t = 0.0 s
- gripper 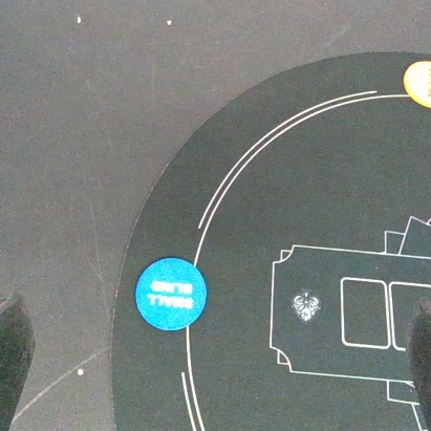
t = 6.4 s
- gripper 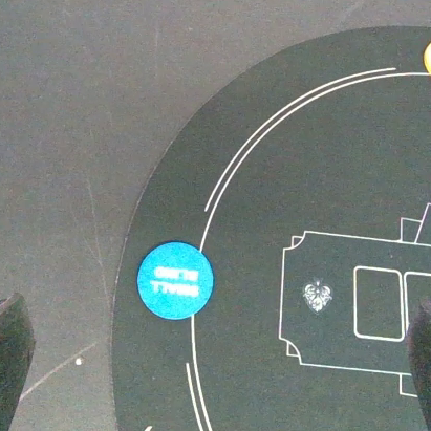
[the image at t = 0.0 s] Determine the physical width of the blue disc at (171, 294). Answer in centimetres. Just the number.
4.9
